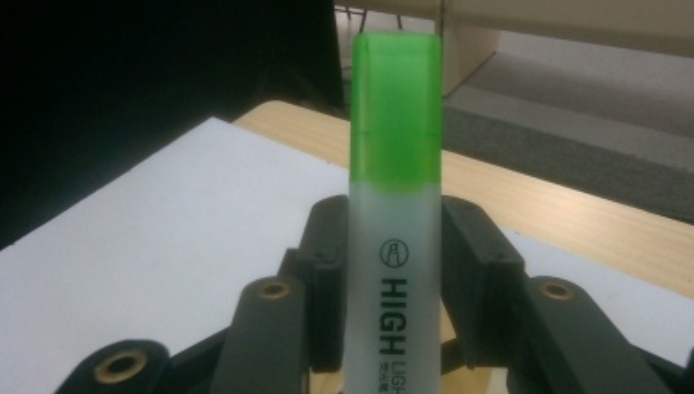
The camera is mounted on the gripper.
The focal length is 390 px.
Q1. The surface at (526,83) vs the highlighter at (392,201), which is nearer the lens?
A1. highlighter at (392,201)

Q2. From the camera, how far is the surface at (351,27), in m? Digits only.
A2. 2.380

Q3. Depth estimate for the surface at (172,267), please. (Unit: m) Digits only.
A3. 0.334

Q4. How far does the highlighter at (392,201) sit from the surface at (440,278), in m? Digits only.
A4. 0.022

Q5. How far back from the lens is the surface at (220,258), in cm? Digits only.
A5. 33.5

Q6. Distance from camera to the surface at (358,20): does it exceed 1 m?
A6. yes

